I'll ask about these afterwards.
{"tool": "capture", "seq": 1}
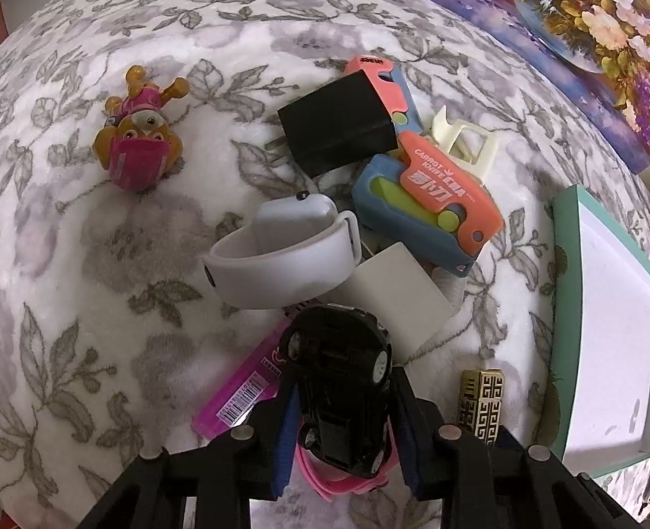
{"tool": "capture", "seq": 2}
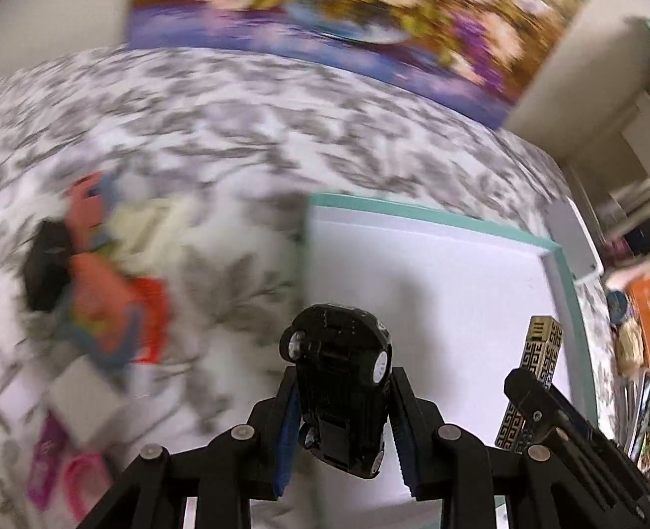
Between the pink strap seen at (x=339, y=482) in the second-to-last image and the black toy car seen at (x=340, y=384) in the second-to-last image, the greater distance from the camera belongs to the pink strap.
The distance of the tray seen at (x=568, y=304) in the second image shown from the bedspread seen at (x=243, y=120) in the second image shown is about 0.387 metres.
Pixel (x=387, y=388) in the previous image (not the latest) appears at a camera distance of 0.093 metres.
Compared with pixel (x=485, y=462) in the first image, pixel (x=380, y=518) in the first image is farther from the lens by 0.063 metres.
